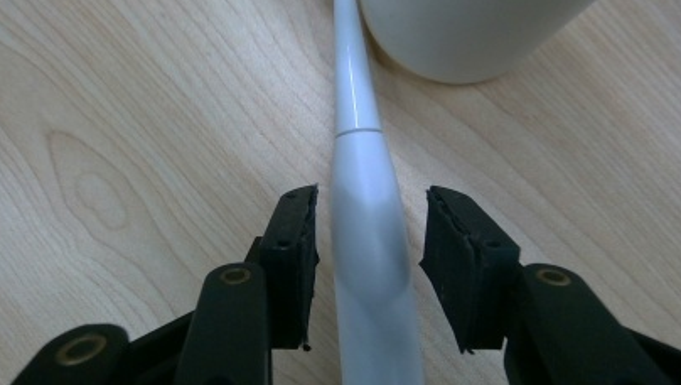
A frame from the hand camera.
Camera distance of pixel column 508, row 304? 0.073 m
Please report the distance between the lens and pixel column 653, row 237. 0.131 m
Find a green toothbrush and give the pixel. I don't see a green toothbrush.
